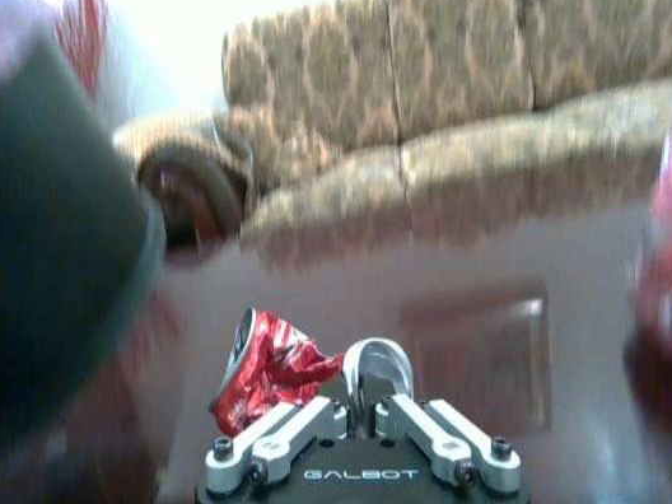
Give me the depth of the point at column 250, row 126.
about 4.9 feet

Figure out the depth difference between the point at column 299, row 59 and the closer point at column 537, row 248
about 4.1 feet

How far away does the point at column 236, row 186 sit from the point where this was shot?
about 4.6 feet

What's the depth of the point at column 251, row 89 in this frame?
about 6.1 feet

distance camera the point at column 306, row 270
about 2.3 feet

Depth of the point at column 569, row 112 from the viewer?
about 5.1 feet

